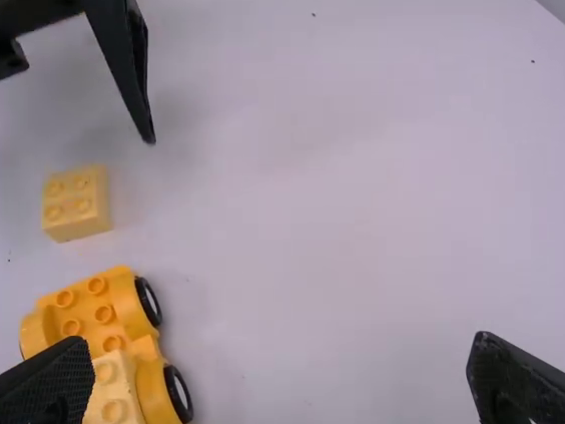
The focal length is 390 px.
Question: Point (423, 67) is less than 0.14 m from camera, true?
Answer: No

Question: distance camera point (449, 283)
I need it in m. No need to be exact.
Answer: 0.22

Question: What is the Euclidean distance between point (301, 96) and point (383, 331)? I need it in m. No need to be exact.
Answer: 0.17

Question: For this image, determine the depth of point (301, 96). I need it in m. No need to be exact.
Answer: 0.29

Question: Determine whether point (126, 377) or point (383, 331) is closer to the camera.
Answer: point (126, 377)

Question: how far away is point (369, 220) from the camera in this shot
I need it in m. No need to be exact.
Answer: 0.24

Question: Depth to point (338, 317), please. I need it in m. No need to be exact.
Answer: 0.21

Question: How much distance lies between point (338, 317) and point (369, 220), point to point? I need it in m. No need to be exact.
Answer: 0.06

